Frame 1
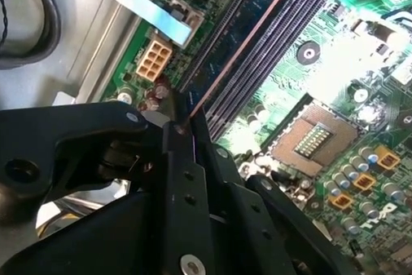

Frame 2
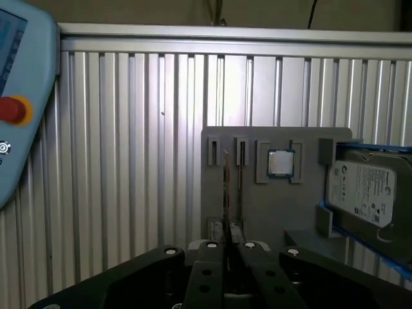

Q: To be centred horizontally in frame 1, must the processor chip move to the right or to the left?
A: Left
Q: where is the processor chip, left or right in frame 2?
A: Right
